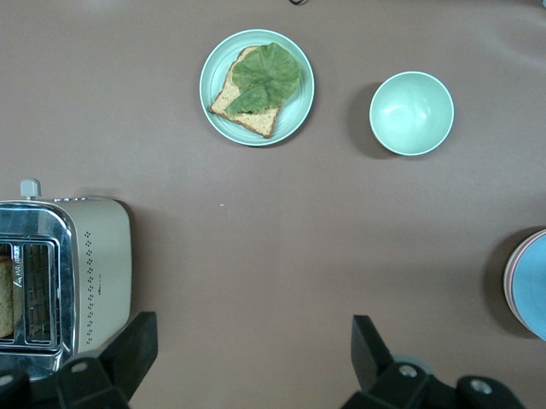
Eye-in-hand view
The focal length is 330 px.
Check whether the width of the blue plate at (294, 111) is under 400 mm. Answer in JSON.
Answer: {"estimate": true}
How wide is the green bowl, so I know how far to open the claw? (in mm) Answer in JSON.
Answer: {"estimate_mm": 137}
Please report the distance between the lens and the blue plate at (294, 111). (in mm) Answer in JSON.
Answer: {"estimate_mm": 587}
